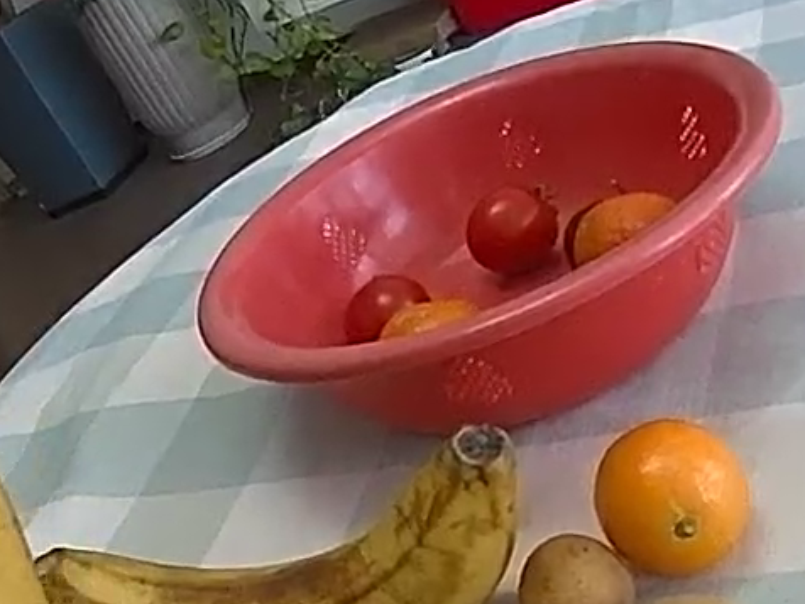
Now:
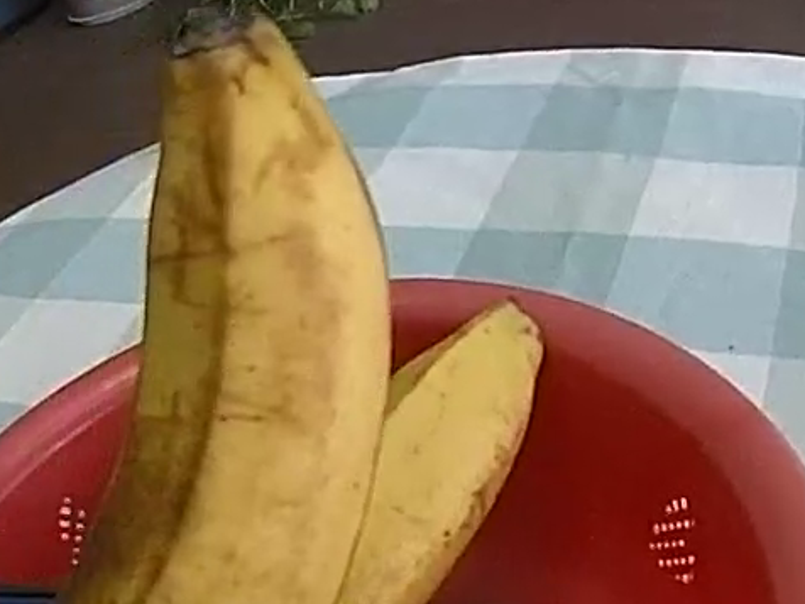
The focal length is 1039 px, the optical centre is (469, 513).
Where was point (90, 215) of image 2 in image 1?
[280, 166]
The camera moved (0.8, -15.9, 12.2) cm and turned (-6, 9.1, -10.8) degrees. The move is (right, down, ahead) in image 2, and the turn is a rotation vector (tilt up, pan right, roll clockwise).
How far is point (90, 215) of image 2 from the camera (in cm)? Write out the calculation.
In image 1: (280, 166)
Lens distortion: too large to triangulate
Estimated depth ≈ 40.5 cm
